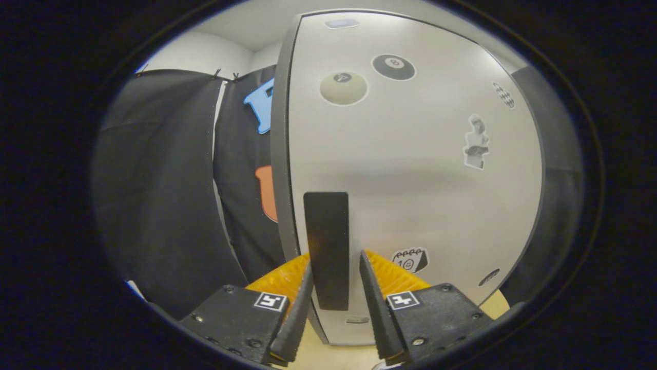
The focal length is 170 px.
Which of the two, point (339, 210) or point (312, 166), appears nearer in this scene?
point (339, 210)

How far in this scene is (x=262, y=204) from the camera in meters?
0.76

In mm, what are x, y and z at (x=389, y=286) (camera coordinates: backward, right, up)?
(-80, 33, -64)

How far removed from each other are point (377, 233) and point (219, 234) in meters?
0.94

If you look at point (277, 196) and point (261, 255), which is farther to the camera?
point (261, 255)

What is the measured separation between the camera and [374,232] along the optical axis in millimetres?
146

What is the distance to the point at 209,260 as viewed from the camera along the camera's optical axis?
0.66m

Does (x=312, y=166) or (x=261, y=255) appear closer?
(x=312, y=166)

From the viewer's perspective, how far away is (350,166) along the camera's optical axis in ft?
0.46

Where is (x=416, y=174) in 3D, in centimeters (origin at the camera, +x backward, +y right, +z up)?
(-13.2, 7.1, 1.7)

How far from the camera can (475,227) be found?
0.12 metres

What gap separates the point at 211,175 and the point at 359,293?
3.137ft

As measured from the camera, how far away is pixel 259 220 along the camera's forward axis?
777mm

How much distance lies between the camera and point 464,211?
0.12 metres

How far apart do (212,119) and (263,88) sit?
37.3 cm

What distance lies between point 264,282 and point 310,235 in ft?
0.17

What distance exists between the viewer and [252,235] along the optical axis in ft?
2.60

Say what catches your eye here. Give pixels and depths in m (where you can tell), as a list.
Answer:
- light wooden floor (339,354)
- shoe cabinet door (410,169): 0.132 m
